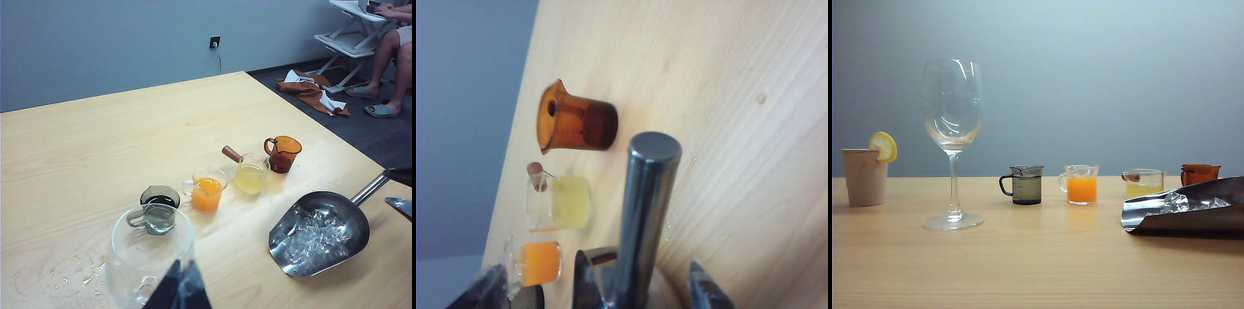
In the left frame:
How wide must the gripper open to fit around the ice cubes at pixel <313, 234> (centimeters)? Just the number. 11.0
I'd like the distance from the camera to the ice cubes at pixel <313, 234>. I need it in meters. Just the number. 0.472
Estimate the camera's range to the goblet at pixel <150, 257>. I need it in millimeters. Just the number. 433
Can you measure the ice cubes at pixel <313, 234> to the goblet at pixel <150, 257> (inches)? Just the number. 10.2
